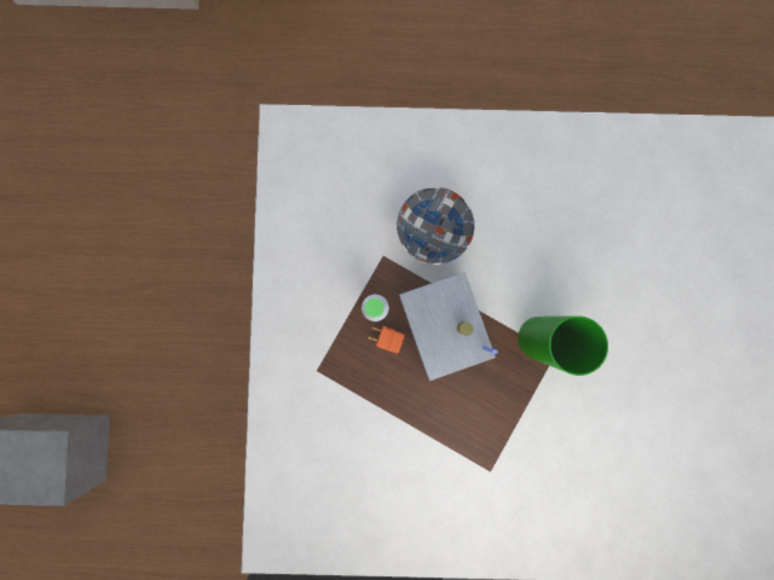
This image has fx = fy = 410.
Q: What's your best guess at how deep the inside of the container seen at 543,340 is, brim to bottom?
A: 6 inches
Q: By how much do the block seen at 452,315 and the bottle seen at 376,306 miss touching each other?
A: 1 inch
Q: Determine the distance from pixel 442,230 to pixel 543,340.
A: 11 inches
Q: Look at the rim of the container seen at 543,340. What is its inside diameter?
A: 3 inches
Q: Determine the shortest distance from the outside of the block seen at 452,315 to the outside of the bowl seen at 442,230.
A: 1 inch
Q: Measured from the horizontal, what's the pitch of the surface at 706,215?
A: 0°
